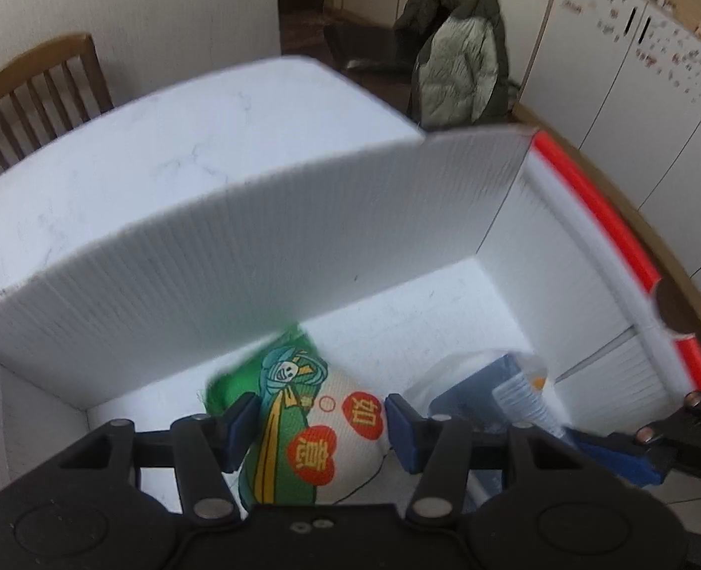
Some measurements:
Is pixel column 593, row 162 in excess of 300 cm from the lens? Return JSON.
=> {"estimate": false}
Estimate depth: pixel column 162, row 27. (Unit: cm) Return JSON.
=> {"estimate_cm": 74.1}
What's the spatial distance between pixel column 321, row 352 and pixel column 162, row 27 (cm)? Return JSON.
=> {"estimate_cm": 104.6}
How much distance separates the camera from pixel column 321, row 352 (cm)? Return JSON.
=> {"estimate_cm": 20.0}
